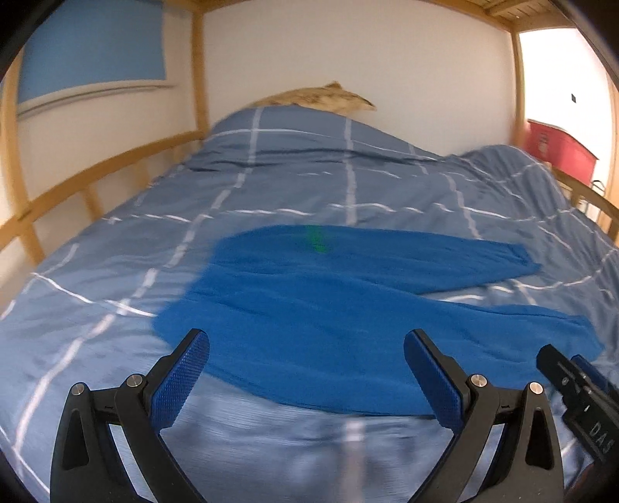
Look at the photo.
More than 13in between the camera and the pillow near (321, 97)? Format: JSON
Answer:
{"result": true}
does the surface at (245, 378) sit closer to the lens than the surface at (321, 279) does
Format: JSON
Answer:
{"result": true}
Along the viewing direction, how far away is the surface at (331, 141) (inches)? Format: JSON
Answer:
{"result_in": 29.7}
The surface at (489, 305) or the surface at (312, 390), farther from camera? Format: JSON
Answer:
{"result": "surface at (489, 305)"}
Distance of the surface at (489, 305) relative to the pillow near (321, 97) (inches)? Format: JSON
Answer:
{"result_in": 34.5}
